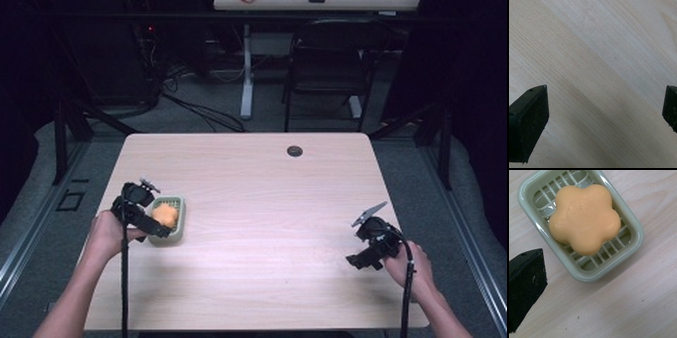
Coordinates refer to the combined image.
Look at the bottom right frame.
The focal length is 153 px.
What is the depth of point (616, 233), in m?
0.138
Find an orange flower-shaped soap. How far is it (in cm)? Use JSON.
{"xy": [585, 219], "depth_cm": 13.3}
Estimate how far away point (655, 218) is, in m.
0.183
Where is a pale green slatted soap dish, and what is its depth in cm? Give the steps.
Pixel: (633, 229)
Edge pixels: (546, 241), (615, 189)
Apparent size = √((615 - 546)² + (241 - 189)²) = 86 px
Physical size ≈ 8.6 cm
Distance from the camera = focal length · physical size / apparent size = 153 · 8.6 / 86 = 15.3 cm
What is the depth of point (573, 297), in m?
0.178
